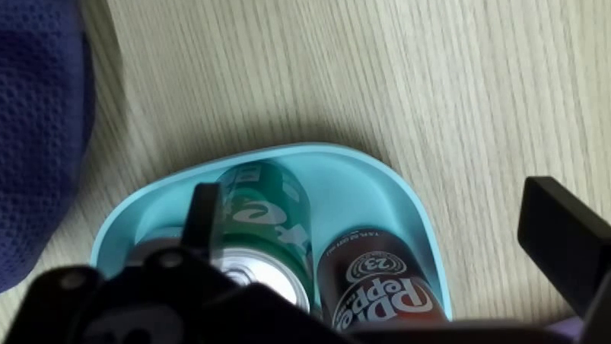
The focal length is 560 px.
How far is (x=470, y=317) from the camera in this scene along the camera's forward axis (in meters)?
0.36

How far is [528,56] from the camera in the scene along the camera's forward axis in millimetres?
300

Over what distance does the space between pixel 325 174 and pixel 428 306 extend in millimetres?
91

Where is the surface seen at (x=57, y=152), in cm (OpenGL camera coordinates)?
(-12.2, 1.0, -26.7)

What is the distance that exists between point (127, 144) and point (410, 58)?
16.3 centimetres

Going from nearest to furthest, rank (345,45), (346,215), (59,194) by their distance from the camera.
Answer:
(59,194) < (345,45) < (346,215)

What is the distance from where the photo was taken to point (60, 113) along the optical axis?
0.26 m

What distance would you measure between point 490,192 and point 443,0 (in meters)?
0.11

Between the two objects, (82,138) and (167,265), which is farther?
(82,138)

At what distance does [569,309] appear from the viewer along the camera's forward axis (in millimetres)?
357

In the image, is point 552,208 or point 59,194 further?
point 59,194

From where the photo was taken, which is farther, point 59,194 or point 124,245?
point 124,245

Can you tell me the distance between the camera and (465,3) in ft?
0.94

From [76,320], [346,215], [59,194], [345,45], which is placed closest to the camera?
[76,320]

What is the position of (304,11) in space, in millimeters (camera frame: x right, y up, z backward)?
(-1, 84, -287)

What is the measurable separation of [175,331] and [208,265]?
16 mm

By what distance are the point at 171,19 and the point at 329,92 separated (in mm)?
93

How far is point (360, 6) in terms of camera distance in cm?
28.7

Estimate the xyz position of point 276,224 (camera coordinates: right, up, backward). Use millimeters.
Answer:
(-13, -22, -240)

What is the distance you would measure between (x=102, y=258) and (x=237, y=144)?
98 mm

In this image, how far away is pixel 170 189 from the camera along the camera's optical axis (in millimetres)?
313

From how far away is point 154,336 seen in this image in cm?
11.8

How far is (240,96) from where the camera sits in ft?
0.99
